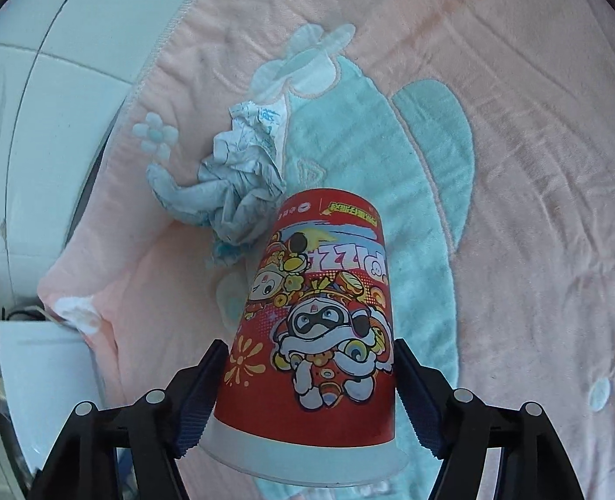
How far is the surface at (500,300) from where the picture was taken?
5.0 inches
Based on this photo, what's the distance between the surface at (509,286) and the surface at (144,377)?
16.4 inches
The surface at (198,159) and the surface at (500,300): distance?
9.6 inches
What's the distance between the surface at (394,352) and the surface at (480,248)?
3.5 inches
